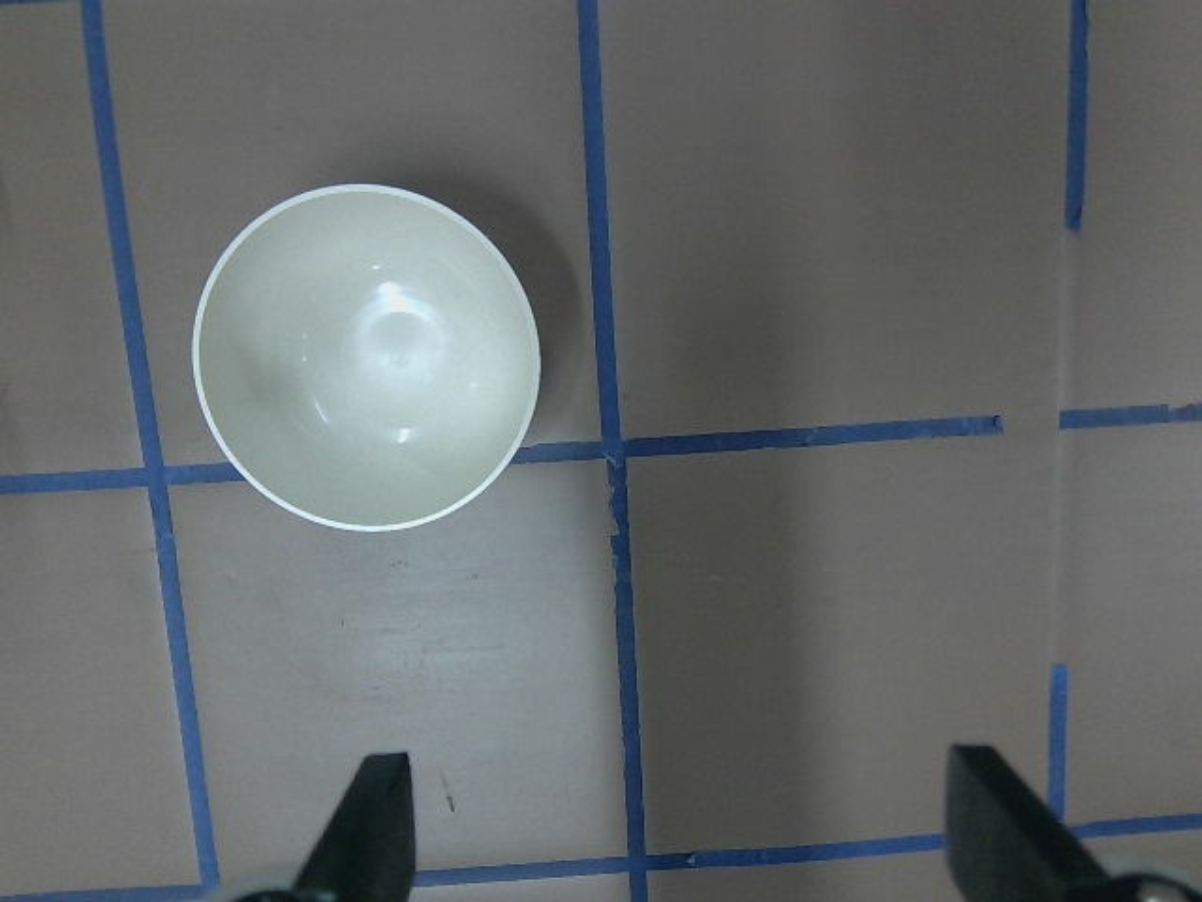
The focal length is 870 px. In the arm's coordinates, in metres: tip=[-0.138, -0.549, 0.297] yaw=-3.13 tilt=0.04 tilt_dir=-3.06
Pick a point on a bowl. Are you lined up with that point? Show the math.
Bowl: at (365, 339)
Going straight down, the gripper lands at: (613, 498)
Error right in the image ~ -0.126 m
Error up in the image ~ 0.087 m
Image right, in the arm's axes = (cos(yaw), sin(yaw)) = (cos(-3.13), sin(-3.13)) = (-1.000, -0.012)
Image up, in the arm's axes = (-sin(yaw), cos(yaw)) = (0.012, -1.000)
Move = error right * image right + error up * image up = -0.126 * (-1.000, -0.012) + 0.087 * (0.012, -1.000) = (0.127, -0.085) m
Target = tip + move = (-0.138, -0.549) + (0.127, -0.085) = (-0.011, -0.634) m
Length of the move = sqrt(0.127**2 + (-0.085)**2) = 0.153 m
Lined up (within 0.02 m)? 0.153 >= 0.02, so no
